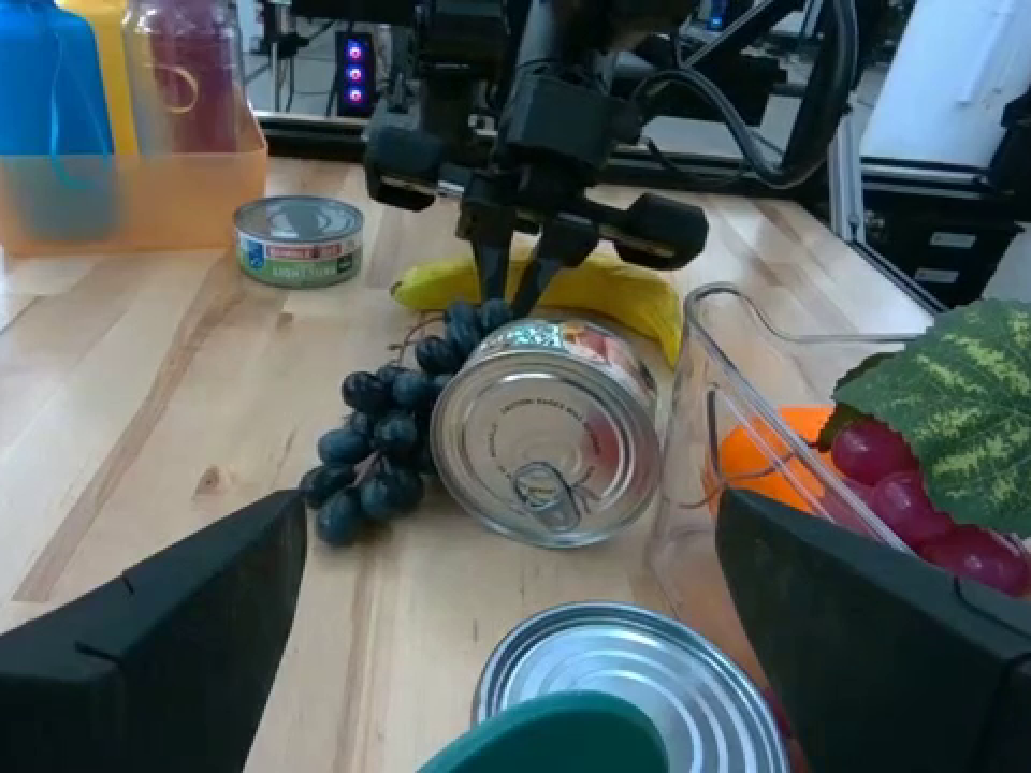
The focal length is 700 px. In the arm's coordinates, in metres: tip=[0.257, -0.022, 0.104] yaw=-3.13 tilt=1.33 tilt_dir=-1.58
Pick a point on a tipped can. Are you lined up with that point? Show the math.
Tipped can: pixel (544, 430)
Where the gripper would land if lowered straight down: below the image
Error right in the image: about 0.027 m
Error up in the image: about 0.120 m
Image right, in the arm's axes = (cos(yaw), sin(yaw)) = (cos(-3.13), sin(-3.13)) = (-1.000, -0.012)
Image up, in the arm's axes = (-sin(yaw), cos(yaw)) = (0.012, -1.000)
Move = error right * image right + error up * image up = 0.027 * (-1.000, -0.012) + 0.120 * (0.012, -1.000) = (-0.026, -0.120) m
Target = tip + move = (0.257, -0.022) + (-0.026, -0.120) = (0.231, -0.142) m
Distance to move = sqrt((-0.026)^2 + (-0.120)^2) = 0.123 m
Lined up (within 0.02 m)? 0.123 >= 0.02, so no
